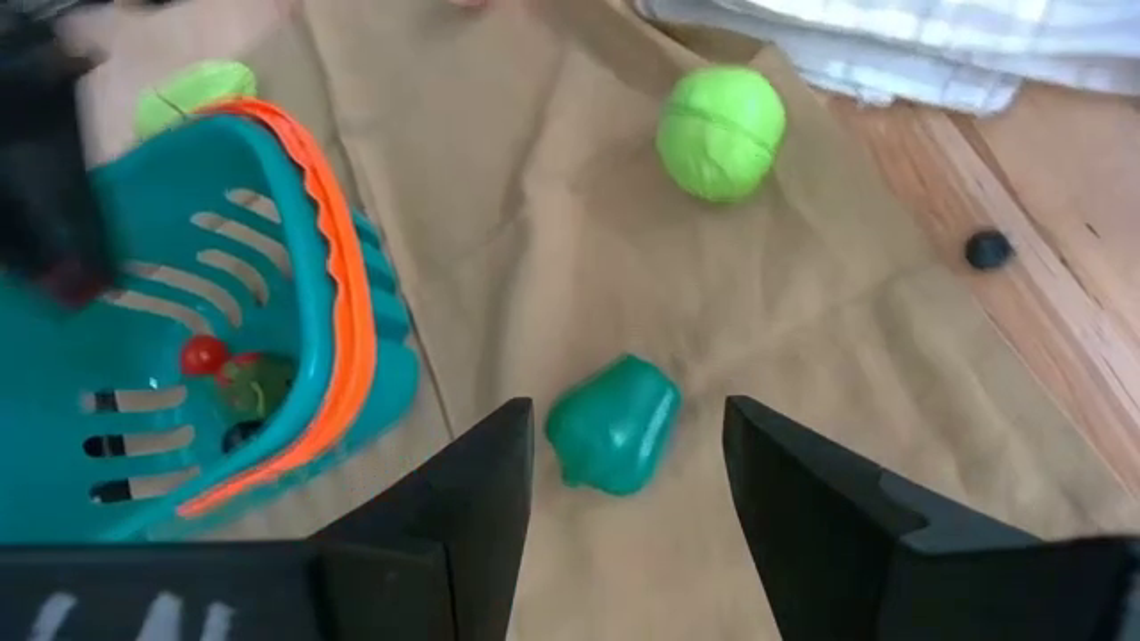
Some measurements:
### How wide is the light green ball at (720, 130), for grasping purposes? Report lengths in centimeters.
Best guess: 4.9 cm.

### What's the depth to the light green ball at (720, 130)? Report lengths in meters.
That's 0.222 m.

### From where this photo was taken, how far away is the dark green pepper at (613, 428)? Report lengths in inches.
I'd estimate 8.5 in.

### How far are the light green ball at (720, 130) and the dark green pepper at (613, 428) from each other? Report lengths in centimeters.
Around 12.0 cm.

